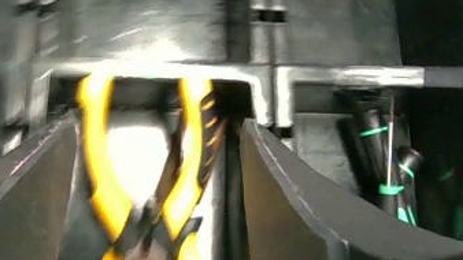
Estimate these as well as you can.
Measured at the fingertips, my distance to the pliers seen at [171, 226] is 5 inches.
